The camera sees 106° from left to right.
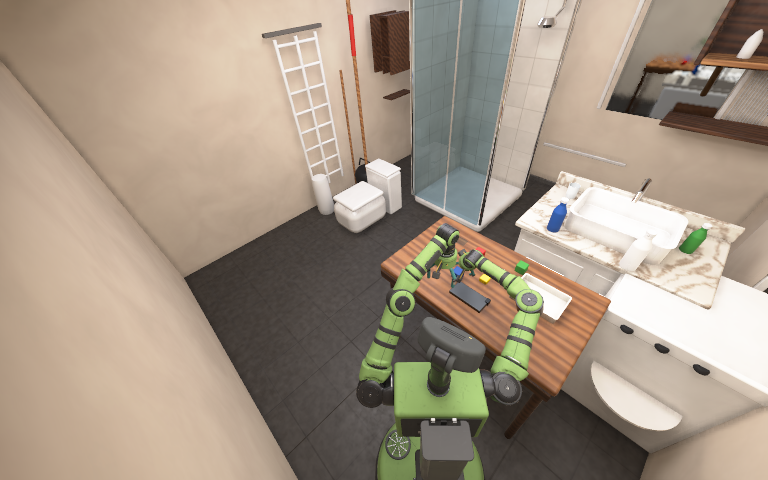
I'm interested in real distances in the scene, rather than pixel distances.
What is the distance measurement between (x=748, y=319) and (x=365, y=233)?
8.766 ft

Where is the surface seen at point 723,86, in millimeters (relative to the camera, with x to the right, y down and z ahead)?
(2621, -1185, 2248)

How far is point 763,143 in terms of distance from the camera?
6.782ft

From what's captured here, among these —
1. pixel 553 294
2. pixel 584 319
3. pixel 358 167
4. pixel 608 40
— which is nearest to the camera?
pixel 584 319

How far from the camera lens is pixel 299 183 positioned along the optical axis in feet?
10.971

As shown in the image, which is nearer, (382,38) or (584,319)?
(584,319)

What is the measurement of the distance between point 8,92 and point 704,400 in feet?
11.094

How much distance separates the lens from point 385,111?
3.742m

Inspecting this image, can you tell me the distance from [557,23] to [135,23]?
10.240 feet

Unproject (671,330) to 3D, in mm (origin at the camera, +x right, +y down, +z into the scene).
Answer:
(1256, 395, 1272)

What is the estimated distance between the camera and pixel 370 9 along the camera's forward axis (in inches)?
117.36

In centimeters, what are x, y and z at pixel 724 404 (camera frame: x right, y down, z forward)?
(140.0, 67.6, 119.7)

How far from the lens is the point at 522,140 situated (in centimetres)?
310.5

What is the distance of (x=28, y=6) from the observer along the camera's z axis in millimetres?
1612

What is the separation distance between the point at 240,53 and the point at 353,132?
4.680 ft

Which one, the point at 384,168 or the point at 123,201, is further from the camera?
the point at 384,168

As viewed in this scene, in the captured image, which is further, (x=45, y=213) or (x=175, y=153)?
(x=175, y=153)

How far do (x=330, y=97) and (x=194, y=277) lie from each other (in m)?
2.324

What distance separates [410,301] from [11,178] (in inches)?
45.66

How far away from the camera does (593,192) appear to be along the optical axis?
182.8 centimetres

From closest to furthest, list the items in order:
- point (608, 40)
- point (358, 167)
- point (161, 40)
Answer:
point (161, 40), point (608, 40), point (358, 167)

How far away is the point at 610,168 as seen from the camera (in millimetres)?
3079

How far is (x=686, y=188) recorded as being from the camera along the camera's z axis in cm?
271.8
